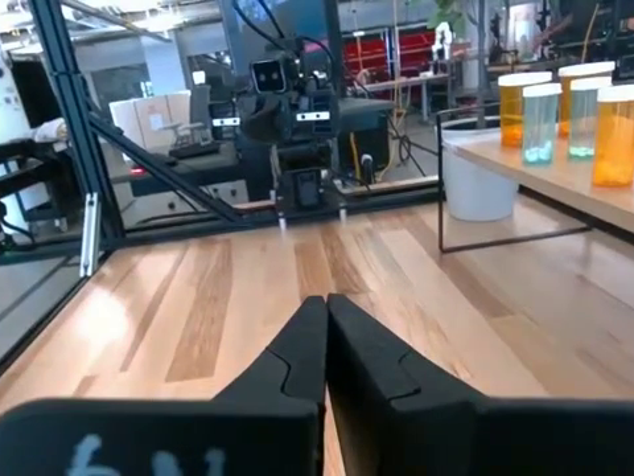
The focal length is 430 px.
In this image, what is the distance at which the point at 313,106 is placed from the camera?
56.9cm

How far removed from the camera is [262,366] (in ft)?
0.22

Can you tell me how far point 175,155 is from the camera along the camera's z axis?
1163mm

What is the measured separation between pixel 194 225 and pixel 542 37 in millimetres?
4184

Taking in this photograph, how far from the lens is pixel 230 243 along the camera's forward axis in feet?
2.32

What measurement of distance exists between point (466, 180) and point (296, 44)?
31.9 cm

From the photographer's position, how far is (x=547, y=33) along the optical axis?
385.3 cm

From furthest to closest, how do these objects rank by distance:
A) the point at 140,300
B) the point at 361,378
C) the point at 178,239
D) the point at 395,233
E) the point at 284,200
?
the point at 284,200 > the point at 178,239 > the point at 395,233 > the point at 140,300 > the point at 361,378

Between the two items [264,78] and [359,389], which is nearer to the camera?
[359,389]

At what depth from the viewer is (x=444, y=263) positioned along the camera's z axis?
549mm

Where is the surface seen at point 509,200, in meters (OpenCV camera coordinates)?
(0.285, -0.056, 0.658)

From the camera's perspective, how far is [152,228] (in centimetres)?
79.1

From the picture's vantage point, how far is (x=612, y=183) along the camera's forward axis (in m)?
0.30

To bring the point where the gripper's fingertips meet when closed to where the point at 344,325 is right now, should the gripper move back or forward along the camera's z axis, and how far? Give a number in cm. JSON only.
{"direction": "back", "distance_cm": 2.5}

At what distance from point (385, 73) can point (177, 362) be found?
4287 millimetres

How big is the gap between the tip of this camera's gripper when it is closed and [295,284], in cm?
43.4

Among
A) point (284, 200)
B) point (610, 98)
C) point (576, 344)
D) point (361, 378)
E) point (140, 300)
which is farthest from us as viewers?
point (284, 200)

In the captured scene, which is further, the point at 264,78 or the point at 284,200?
the point at 284,200

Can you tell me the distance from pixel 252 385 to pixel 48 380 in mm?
450

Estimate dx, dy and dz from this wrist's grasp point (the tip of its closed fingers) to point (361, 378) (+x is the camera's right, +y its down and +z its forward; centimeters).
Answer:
(0.5, 0.4, -4.0)

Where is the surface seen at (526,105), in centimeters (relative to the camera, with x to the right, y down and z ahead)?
(17.0, -10.8, 36.1)

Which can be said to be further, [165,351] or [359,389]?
[165,351]

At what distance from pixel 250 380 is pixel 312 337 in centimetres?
1.9

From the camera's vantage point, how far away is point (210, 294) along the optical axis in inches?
21.38

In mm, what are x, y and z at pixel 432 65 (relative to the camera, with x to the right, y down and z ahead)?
(1135, -1709, 4324)

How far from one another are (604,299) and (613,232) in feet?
0.60

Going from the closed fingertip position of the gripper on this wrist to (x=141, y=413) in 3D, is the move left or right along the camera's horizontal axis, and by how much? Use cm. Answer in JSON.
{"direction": "left", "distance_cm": 1.6}
